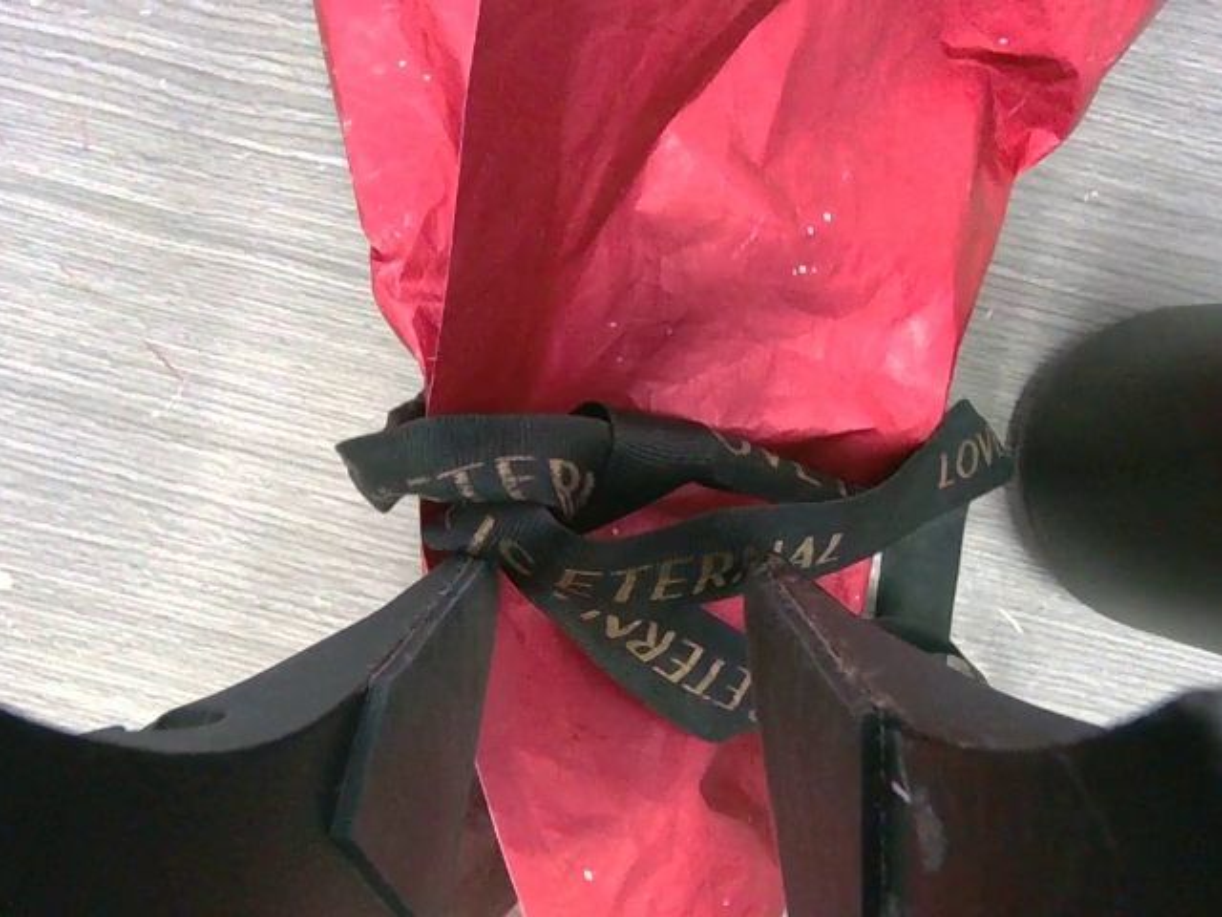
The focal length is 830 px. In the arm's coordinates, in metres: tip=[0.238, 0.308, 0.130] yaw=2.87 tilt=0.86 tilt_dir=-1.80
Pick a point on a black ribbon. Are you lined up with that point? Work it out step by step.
Black ribbon: at (673, 553)
Spot straight below the gripper: (614, 569)
Gap right in the image ~ 0.011 m
Gap up in the image ~ 0.003 m
Image right, in the arm's axes = (cos(yaw), sin(yaw)) = (cos(2.87), sin(2.87)) = (-0.963, 0.268)
Image up, in the arm's axes = (-sin(yaw), cos(yaw)) = (-0.268, -0.963)
Move = gap right * image right + gap up * image up = 0.011 * (-0.963, 0.268) + 0.003 * (-0.268, -0.963) = (-0.011, 0.000) m
New position = tip + move = (0.238, 0.308) + (-0.011, 0.000) = (0.227, 0.308) m
Length of the move = sqrt((-0.011)**2 + 0.000**2) = 0.011 m
Lined up (within 0.02 m)? 0.011 < 0.02, so yes
